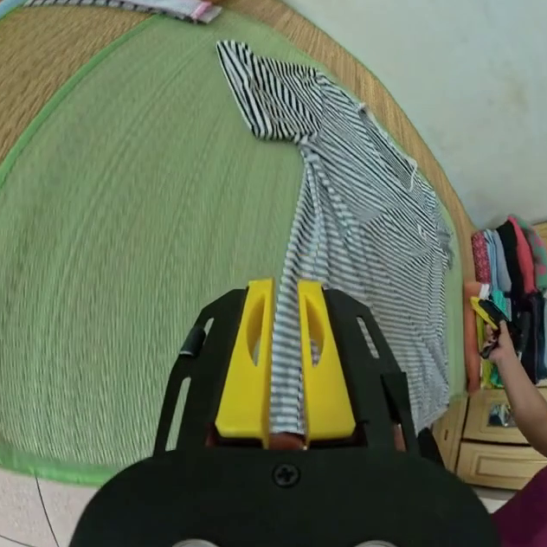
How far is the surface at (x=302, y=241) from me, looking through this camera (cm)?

Around 34.1 cm.

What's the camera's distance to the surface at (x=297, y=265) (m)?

It's about 0.328 m away.

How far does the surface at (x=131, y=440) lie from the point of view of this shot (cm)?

Roughly 17.8 cm.

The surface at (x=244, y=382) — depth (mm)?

It's roughly 72 mm from the lens.

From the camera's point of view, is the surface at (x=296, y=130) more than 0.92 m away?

no

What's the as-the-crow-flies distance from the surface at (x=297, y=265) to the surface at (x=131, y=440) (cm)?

Close to 28.4 cm.

